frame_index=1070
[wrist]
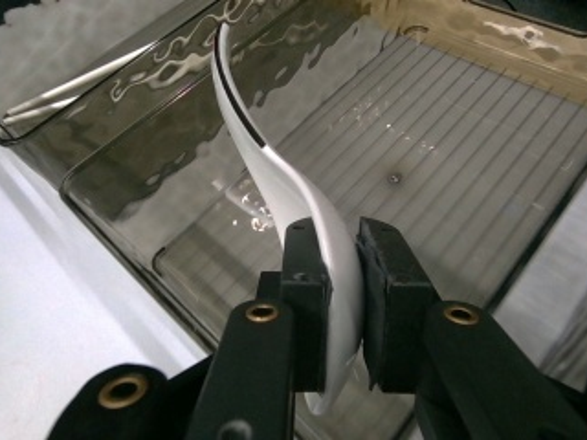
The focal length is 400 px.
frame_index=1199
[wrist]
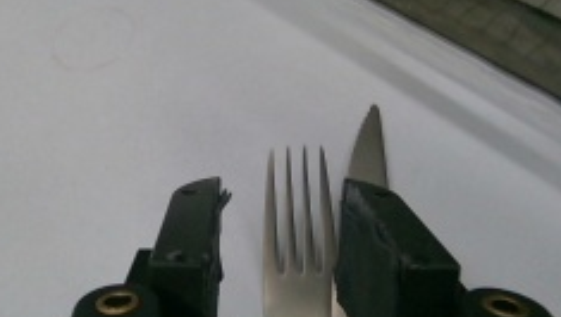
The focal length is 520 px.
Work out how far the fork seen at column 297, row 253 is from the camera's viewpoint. Approx. 6.7 inches
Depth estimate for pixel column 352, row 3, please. Approx. 9.0 inches
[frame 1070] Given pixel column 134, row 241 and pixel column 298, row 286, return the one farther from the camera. Pixel column 134, row 241
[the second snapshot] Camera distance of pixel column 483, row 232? Approx. 6.8 inches
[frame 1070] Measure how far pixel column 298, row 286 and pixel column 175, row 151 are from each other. Approx. 7.2 inches
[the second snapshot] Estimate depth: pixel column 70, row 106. Approx. 8.3 inches
